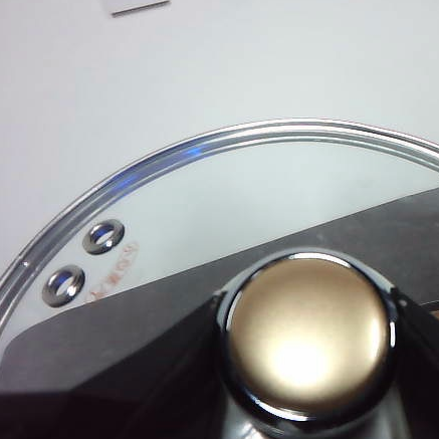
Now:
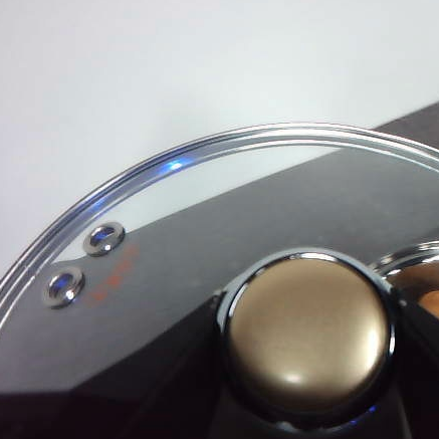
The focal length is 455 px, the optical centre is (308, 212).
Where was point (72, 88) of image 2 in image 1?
[130, 147]
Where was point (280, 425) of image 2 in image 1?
moved
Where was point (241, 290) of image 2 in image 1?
moved
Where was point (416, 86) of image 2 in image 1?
hidden
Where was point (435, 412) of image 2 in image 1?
on the gripper
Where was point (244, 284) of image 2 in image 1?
moved
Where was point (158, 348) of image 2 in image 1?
on the gripper
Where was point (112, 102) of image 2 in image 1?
hidden
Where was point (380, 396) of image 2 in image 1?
on the gripper
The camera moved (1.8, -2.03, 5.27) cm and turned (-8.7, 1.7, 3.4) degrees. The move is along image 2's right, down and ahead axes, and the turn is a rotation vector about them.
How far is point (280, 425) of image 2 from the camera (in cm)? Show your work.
In image 1: it moved, so can't triangulate
Depth by eye: about 10.0 cm
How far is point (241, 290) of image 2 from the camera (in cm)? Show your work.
In image 1: it moved, so can't triangulate
Depth by eye: about 11.4 cm
